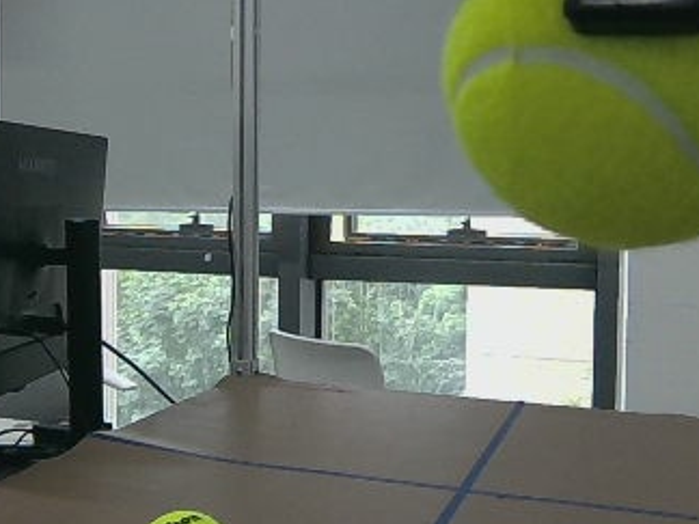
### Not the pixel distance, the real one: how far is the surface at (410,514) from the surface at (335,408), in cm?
~35.0cm

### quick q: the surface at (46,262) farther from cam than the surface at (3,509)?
yes

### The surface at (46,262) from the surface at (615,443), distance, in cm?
~66.7cm

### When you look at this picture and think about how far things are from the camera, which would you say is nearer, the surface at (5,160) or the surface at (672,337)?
the surface at (5,160)

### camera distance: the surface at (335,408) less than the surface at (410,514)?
no

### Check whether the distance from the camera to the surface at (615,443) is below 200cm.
yes

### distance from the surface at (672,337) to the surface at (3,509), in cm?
~161.2cm

